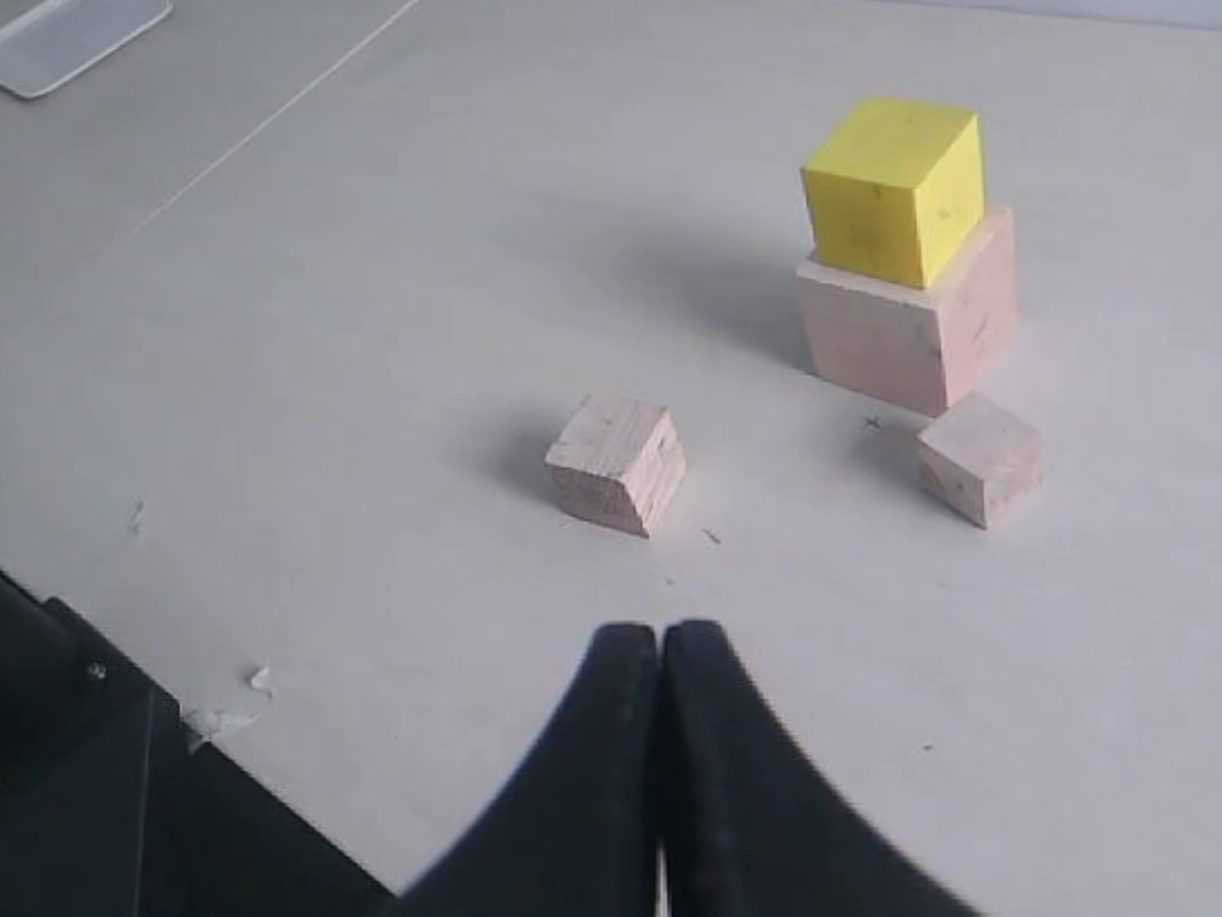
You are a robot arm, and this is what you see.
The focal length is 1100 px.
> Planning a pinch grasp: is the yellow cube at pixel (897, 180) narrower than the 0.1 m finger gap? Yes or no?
Yes.
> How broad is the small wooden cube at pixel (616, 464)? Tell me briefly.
0.067 m wide.
